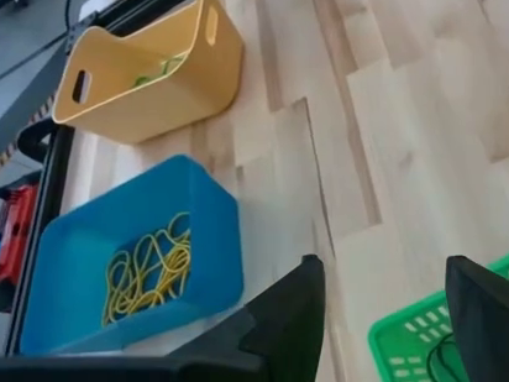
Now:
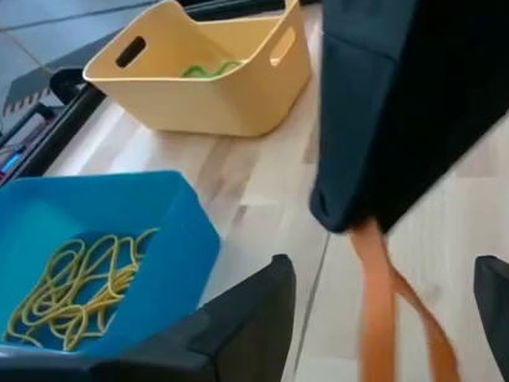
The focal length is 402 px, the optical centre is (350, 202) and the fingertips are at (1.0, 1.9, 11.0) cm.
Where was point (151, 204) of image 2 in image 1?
[169, 193]
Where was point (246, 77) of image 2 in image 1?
[195, 62]
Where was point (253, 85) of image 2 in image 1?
[203, 67]
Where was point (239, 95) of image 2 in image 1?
[195, 80]
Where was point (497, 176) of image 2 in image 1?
[423, 55]
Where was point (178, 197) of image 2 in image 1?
[193, 171]
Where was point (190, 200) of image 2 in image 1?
[202, 174]
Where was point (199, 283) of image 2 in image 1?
[236, 237]
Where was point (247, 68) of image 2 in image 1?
[193, 54]
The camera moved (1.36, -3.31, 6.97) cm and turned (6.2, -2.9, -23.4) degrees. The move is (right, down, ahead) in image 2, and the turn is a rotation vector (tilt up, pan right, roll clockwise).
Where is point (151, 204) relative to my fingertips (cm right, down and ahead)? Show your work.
In image 1: (169, 193)
Lens distortion: small
Corrected for the turn = (169, 193) rotated by (-6.2, 2.9, 23.4) degrees = (203, 170)
Disparity in x = 203 - 151 = 52 px
Pixels from centre = 203 - 350 = -147 px
Depth = (focal length * move right - pixels from centre * move ahead) / disparity = (402 * 1.36 - (-147) * 6.97) / 52 = (546.72 - (-1024.59)) / 52 = 1571.31 / 52 = 30.2 cm
Right of the camera: about -15.1 cm
Down from the camera: about 0.1 cm
Offset = (right, down, depth) - fingertips = (-15.1, 0.1, 30.2) - (1.0, 1.9, 11.0) = (-16.1, -1.8, 19.2) cm
Would the fingertips close on that exact spot? no
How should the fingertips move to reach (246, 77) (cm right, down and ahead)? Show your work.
In image 1: (195, 62)
Lens distortion: small
Corrected for the turn = (195, 62) rotated by (-6.2, 2.9, 23.4) degrees = (279, 67)
Disparity in x = 279 - 246 = 33 px
Pixels from centre = 279 - 350 = -71 px
Depth = (focal length * move right - pixels from centre * move ahead) / disparity = (402 * 1.36 - (-71) * 6.97) / 33 = (546.72 - (-494.87)) / 33 = 1041.59 / 33 = 31.6 cm
Right of the camera = (x - centre x) * depth / focal length = (246 - 350) * 31.6 / 402 = -8.2 cm
Down from the camera = (y - centre y) * depth / focal length = (77 - 202) * 31.6 / 402 = -9.8 cm
Offset = (right, down, depth) - fingertips = (-8.2, -9.8, 31.6) - (1.0, 1.9, 11.0) = (-9.2, -11.7, 20.6) cm
Would the fingertips close on that exact spot? no
